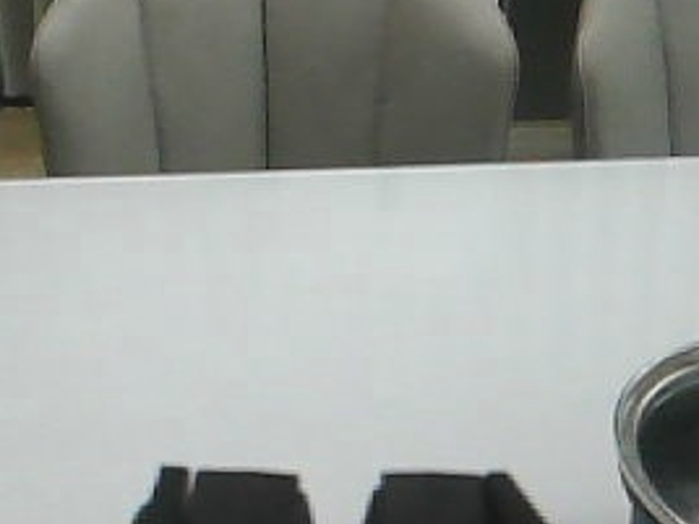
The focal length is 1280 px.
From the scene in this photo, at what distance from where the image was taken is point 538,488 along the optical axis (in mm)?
503

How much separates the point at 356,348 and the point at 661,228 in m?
0.25

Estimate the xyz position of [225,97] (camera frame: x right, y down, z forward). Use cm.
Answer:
(-13.3, -17.7, 137.2)

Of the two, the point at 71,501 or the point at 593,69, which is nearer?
the point at 71,501

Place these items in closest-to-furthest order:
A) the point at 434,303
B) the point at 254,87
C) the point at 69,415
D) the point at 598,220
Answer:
the point at 69,415
the point at 434,303
the point at 598,220
the point at 254,87

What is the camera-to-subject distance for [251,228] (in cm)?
78.4

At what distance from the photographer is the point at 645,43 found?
4.303 ft

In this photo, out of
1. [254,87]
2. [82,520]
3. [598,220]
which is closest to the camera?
[82,520]

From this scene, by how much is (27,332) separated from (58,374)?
53mm

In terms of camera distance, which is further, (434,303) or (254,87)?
(254,87)

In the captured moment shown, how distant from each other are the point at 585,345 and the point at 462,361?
65mm

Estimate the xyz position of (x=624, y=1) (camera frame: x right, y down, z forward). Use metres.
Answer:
(0.279, -0.264, 1.301)

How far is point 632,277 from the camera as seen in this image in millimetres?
712

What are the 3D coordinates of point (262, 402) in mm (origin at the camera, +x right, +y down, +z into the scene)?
(-39, 63, 572)

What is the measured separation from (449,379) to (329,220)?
0.23 meters

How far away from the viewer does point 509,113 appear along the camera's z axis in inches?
50.95

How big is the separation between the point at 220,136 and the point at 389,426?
86.4cm

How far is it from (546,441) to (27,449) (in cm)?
21.7

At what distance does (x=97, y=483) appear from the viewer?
1.667 ft

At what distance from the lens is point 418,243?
760 millimetres

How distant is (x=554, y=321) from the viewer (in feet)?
2.15

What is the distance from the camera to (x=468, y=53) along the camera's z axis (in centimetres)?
129.0

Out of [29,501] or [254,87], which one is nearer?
[29,501]
